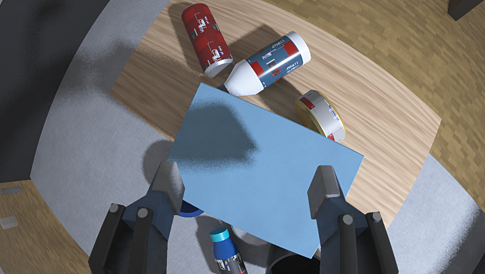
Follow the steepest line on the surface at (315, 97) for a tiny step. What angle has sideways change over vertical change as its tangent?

50°

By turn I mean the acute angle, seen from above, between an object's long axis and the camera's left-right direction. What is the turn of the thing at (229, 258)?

73°

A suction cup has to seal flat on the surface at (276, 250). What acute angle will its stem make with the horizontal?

1°

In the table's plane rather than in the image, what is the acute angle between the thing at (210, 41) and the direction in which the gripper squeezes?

65°

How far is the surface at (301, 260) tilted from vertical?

90°

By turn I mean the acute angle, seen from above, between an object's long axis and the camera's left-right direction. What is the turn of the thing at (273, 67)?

32°

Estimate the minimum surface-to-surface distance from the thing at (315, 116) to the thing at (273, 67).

4.3 cm

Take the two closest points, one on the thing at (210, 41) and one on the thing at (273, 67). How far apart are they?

0.5 cm

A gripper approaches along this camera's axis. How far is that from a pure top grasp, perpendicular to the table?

8°

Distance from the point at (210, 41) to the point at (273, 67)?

10.5 cm

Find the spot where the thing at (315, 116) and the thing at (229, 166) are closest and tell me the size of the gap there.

0.6 cm

